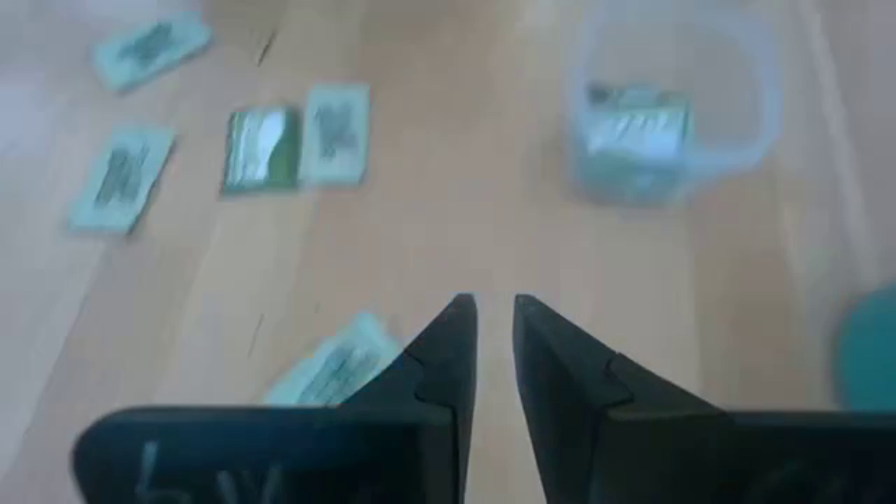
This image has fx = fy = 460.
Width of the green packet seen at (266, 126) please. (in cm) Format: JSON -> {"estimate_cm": 3.8}
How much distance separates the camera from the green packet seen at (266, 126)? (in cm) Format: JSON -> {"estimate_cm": 23.9}
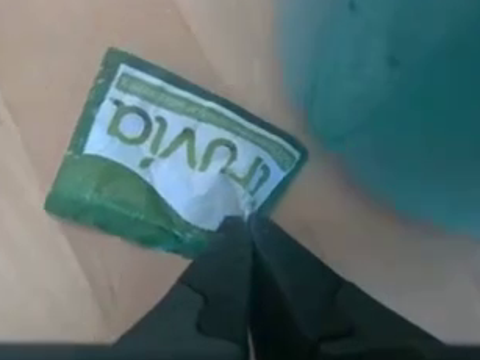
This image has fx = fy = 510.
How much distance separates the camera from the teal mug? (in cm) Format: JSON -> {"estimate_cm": 6.6}
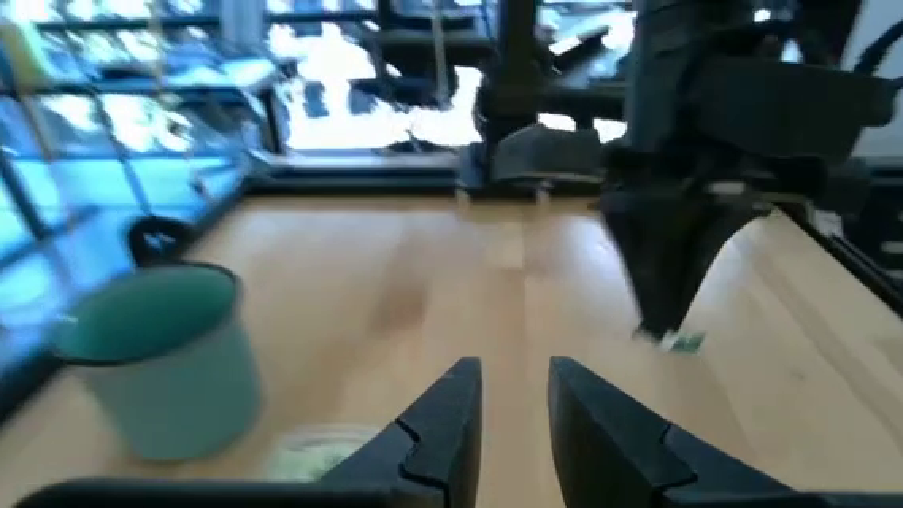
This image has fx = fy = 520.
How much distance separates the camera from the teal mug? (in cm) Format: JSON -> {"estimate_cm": 29.2}
